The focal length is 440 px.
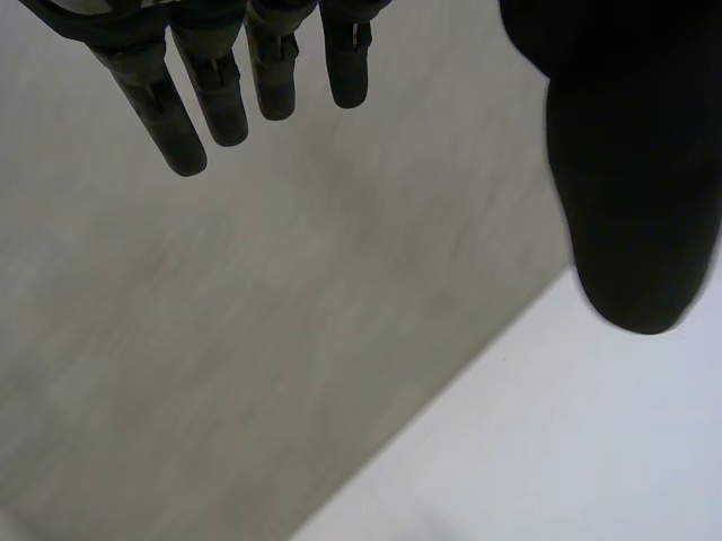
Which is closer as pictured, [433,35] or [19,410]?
[19,410]

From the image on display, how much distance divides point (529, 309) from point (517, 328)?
0.162ft

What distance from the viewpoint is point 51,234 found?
1.755 feet

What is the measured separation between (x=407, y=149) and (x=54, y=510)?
665 mm

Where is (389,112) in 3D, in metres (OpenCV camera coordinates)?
(0.042, -0.250, 0.680)

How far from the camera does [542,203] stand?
75.5 cm

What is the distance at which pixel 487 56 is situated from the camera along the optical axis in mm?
739

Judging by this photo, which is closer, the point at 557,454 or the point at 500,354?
the point at 557,454

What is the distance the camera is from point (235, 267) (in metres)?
0.599

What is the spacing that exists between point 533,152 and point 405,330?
0.381m

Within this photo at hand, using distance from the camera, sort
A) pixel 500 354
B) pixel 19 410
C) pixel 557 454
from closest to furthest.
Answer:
pixel 557 454, pixel 19 410, pixel 500 354

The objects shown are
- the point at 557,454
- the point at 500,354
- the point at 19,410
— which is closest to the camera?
the point at 557,454

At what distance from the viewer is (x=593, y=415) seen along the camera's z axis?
426 mm

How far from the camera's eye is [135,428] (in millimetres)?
552

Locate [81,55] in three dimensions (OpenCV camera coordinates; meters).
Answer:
(-0.355, -0.277, 0.555)

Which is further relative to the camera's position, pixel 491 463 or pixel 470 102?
pixel 470 102

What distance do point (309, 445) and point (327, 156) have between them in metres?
0.414

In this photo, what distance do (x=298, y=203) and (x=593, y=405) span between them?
0.440 m

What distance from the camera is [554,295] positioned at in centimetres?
70.1

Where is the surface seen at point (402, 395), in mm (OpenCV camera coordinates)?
(60, 180, 660)

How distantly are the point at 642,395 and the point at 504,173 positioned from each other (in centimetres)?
43.2

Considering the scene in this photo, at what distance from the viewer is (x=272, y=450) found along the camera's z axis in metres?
0.600

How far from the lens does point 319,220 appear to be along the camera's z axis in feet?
2.092
